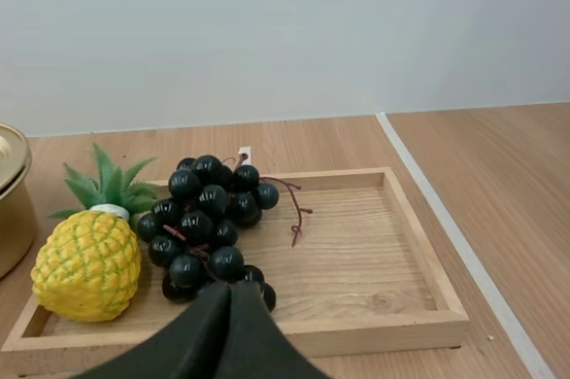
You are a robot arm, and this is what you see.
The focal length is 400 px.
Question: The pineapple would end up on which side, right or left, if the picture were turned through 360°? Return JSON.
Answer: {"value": "left"}

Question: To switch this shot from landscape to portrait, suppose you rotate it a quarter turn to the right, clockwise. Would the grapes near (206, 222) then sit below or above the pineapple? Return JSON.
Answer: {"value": "below"}

